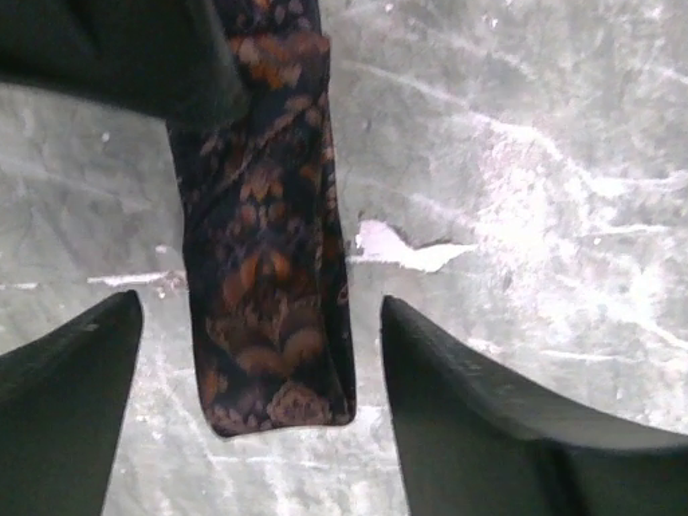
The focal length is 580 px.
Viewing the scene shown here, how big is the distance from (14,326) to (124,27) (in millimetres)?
117

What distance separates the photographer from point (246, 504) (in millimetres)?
200

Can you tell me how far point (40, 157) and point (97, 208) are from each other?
0.02 metres

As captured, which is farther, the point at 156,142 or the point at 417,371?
the point at 156,142

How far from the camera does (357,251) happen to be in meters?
0.17

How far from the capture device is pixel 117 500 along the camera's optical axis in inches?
7.72

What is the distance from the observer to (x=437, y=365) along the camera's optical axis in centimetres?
10.0

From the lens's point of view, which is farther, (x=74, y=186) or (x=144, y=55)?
(x=74, y=186)

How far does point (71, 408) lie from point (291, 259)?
58 millimetres

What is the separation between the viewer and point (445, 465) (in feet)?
0.31

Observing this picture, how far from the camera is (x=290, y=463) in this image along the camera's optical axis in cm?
19.6

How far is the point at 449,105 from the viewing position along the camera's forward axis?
164 mm

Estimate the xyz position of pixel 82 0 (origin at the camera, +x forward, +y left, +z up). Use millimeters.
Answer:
(93, 45, 44)

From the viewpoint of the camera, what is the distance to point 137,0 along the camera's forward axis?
0.10 metres

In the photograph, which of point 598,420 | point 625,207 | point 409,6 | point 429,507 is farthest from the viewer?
point 625,207

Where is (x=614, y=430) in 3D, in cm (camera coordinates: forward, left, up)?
(7.2, -3.1, -2.0)

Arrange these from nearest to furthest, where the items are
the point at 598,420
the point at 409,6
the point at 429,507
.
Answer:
the point at 598,420, the point at 429,507, the point at 409,6

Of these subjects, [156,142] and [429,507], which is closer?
[429,507]

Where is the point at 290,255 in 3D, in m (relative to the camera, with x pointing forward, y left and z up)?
(0.136, 0.013, 0.001)

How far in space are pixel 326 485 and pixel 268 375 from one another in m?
0.08

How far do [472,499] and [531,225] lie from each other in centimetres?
11.0

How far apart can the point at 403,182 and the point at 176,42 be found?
3.23 inches

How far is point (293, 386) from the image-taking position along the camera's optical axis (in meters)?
0.14
